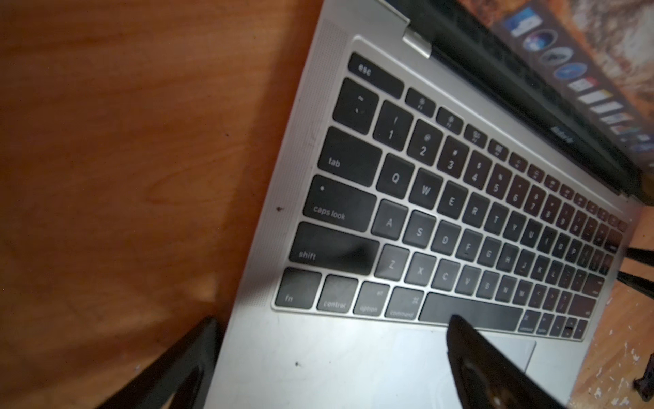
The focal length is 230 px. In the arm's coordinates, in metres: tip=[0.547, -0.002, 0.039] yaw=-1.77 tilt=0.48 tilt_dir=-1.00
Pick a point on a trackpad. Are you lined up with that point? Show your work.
Trackpad: pixel (416, 384)
Spot straight below the gripper: (323, 312)
Gap right in the image ≈ 0.060 m
Gap up in the image ≈ -0.058 m
Image right, in the arm's axes = (cos(yaw), sin(yaw)) = (cos(-1.77), sin(-1.77)) = (-0.198, -0.980)
Image up, in the arm's axes = (-sin(yaw), cos(yaw)) = (0.980, -0.198)
Move = gap right * image right + gap up * image up = 0.060 * (-0.198, -0.980) + (-0.058) * (0.980, -0.198) = (-0.069, -0.047) m
Goal = tip + move = (0.547, -0.002) + (-0.069, -0.047) = (0.478, -0.049) m
Length of the move = sqrt((-0.069)^2 + (-0.047)^2) = 0.083 m
Lined up (within 0.02 m)? 0.083 >= 0.02, so no
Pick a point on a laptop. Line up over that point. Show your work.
Laptop: pixel (460, 191)
Spot straight below the gripper: (323, 312)
Gap right in the image ≈ 0.078 m
Gap up in the image ≈ 0.050 m
Image right, in the arm's axes = (cos(yaw), sin(yaw)) = (cos(-1.77), sin(-1.77)) = (-0.198, -0.980)
Image up, in the arm's axes = (-sin(yaw), cos(yaw)) = (0.980, -0.198)
Move = gap right * image right + gap up * image up = 0.078 * (-0.198, -0.980) + 0.050 * (0.980, -0.198) = (0.034, -0.086) m
Goal = tip + move = (0.547, -0.002) + (0.034, -0.086) = (0.581, -0.088) m
Length of the move = sqrt(0.034^2 + (-0.086)^2) = 0.092 m
Already lined up (within 0.02 m)? 0.092 >= 0.02, so no
